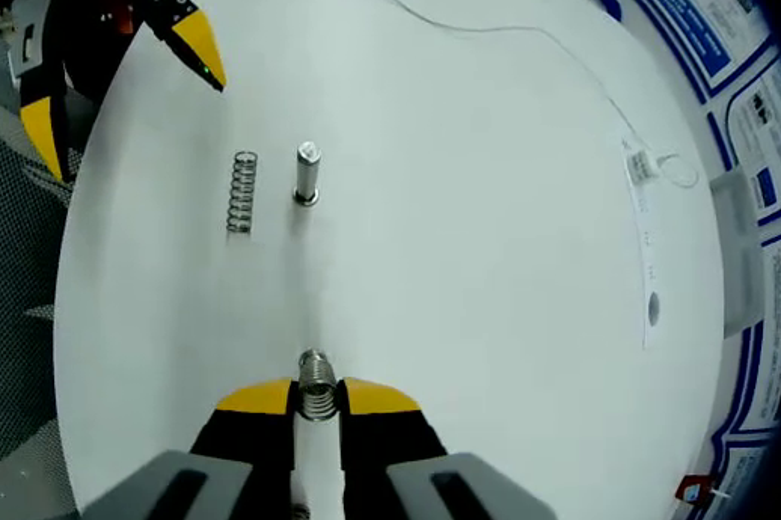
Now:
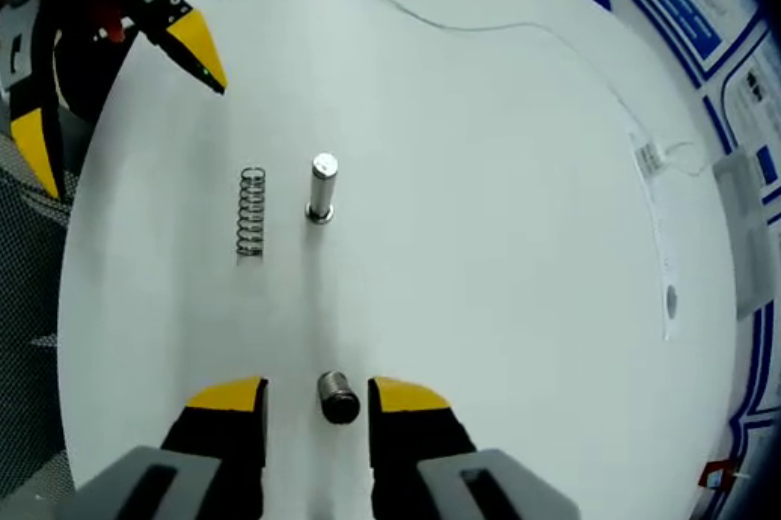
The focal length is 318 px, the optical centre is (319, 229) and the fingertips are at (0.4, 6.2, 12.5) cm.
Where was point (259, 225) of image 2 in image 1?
[248, 204]
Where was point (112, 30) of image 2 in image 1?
[121, 20]
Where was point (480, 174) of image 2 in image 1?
[464, 171]
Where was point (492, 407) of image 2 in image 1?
[466, 408]
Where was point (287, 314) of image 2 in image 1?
[271, 293]
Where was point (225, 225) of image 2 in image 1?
[217, 204]
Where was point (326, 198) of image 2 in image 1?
[311, 182]
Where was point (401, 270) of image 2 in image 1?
[381, 258]
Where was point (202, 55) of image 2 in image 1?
[204, 54]
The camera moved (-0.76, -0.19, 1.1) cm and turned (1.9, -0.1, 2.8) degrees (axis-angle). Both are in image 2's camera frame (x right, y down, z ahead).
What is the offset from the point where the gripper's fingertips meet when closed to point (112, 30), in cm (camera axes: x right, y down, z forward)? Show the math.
Same point in image 1: (121, 20)
Lens distortion: too large to triangulate
Depth ≈ 15.3 cm
Right of the camera ≈ -14.4 cm
Down from the camera ≈ -13.8 cm
From the fingertips = (right, down, depth) - fingertips = (-14.4, -13.8, 15.3) - (0.4, 6.2, 12.5) = (-14.8, -20.0, 2.8) cm
Would the fingertips close on that exact spot? no
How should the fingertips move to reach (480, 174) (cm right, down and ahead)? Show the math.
Same point in image 1: (464, 171)
Lens distortion: too large to triangulate
Depth ≈ 20.8 cm
Right of the camera ≈ 11.7 cm
Down from the camera ≈ -4.1 cm
From the fingertips = (right, down, depth) - fingertips = (11.7, -4.1, 20.8) - (0.4, 6.2, 12.5) = (11.3, -10.3, 8.3) cm
Would the fingertips close on that exact spot? no
